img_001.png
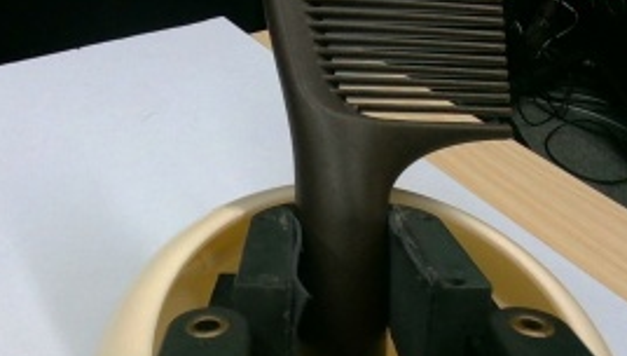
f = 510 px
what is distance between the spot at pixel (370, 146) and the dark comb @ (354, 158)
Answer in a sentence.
Measured point to point, the spot at pixel (370, 146) and the dark comb @ (354, 158) are 4 mm apart.
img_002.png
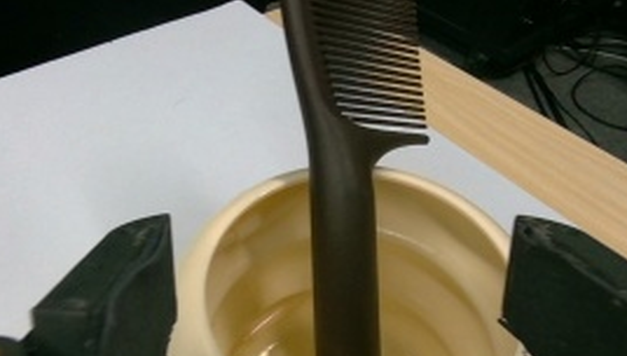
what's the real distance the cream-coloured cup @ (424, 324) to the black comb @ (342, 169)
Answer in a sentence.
A string stretched from the cream-coloured cup @ (424, 324) to the black comb @ (342, 169) would measure 80 mm.
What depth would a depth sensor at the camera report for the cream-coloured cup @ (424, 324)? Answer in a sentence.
The camera's distance to the cream-coloured cup @ (424, 324) comes out to 172 mm.
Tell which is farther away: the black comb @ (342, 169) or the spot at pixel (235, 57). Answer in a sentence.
Between the black comb @ (342, 169) and the spot at pixel (235, 57), the object deeper in the scene is the spot at pixel (235, 57).
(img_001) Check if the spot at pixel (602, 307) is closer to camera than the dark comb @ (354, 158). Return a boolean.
false
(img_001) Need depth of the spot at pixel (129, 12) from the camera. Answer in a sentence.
In camera coordinates, the spot at pixel (129, 12) has a depth of 616 mm.
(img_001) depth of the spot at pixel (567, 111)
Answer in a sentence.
Measured from the camera, the spot at pixel (567, 111) is 1697 mm away.
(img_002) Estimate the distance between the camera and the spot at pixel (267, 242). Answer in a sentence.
From the look of it, the spot at pixel (267, 242) is 165 mm from the camera.
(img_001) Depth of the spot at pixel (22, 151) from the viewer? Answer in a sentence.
Looking through the camera, the spot at pixel (22, 151) is about 272 mm away.
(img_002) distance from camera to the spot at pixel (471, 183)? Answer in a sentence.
The range from the camera to the spot at pixel (471, 183) is 294 mm.
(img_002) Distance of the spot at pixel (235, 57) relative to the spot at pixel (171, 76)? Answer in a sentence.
The spot at pixel (171, 76) and the spot at pixel (235, 57) sit about 50 mm from each other.
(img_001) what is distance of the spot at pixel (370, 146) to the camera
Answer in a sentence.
The distance from the camera to the spot at pixel (370, 146) is 93 mm.
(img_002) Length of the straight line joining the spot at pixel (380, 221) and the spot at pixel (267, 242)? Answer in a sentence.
The 3D distance between the spot at pixel (380, 221) and the spot at pixel (267, 242) comes to 37 mm.
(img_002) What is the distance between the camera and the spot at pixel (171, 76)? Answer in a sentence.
The picture puts the spot at pixel (171, 76) at a depth of 367 mm.
